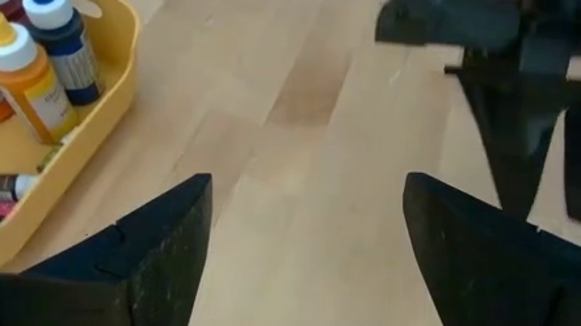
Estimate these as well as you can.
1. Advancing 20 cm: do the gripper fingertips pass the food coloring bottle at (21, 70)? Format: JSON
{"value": true}
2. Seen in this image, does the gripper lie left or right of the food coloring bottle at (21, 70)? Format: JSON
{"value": "right"}
